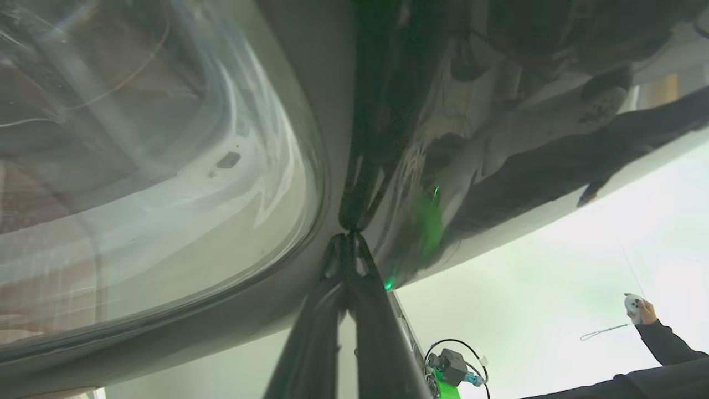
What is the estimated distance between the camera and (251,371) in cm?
59.9
